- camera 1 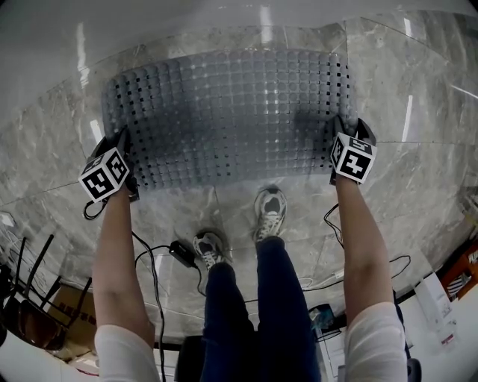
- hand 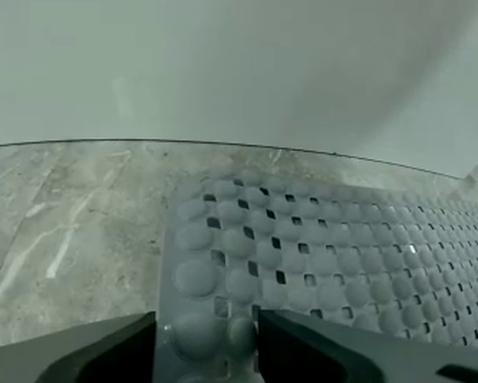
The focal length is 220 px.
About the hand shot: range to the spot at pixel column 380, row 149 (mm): 288
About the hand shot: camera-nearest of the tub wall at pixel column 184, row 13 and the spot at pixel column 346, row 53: tub wall at pixel column 184, row 13
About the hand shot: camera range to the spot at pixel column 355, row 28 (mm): 171
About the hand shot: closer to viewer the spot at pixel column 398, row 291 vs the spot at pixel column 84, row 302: spot at pixel column 84, row 302
